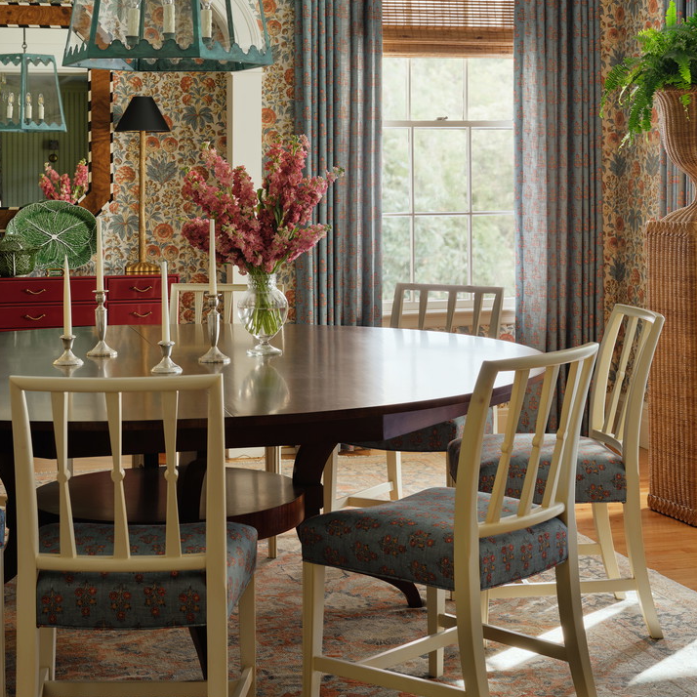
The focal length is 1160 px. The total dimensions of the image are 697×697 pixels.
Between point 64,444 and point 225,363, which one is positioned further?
point 225,363

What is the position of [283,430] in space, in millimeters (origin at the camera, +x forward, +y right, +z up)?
(2575, -144, -180)

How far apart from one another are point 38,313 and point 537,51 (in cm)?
276

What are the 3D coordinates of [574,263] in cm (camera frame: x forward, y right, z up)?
(597, 115, 43)

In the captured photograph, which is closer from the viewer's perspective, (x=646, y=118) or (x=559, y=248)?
(x=646, y=118)

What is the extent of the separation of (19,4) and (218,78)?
1.04m

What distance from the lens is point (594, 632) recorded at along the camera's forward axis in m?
3.40

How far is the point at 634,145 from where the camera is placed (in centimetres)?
598

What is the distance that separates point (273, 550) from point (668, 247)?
1.94 m

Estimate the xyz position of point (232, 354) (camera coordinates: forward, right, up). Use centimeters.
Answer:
(346, -35, -2)

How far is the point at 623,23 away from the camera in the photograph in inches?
237

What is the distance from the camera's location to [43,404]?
2.63m

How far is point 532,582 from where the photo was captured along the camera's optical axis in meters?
3.90

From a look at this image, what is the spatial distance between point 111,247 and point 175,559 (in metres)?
3.79

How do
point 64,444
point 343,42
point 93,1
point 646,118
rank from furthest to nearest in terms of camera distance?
point 343,42
point 646,118
point 93,1
point 64,444

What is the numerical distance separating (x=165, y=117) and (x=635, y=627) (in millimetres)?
3500

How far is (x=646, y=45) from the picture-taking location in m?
4.50

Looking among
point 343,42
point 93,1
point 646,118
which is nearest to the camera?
point 93,1

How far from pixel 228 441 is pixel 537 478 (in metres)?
0.98

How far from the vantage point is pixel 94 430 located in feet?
8.00

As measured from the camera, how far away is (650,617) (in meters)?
3.36

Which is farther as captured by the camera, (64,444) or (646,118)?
(646,118)

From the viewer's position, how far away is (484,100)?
6.12 metres
